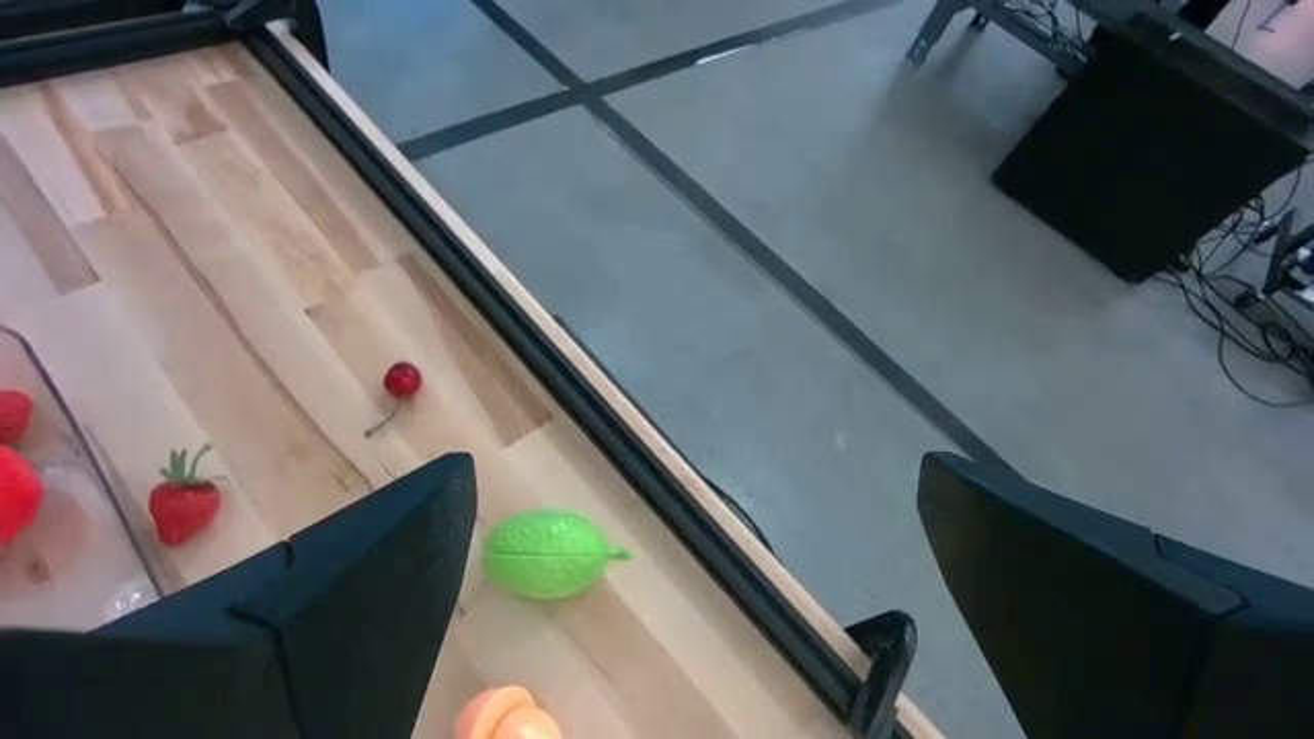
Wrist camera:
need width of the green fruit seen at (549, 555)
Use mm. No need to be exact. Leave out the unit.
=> 48
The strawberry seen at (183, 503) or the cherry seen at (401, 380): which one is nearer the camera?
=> strawberry
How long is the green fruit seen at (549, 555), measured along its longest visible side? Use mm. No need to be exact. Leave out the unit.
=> 84
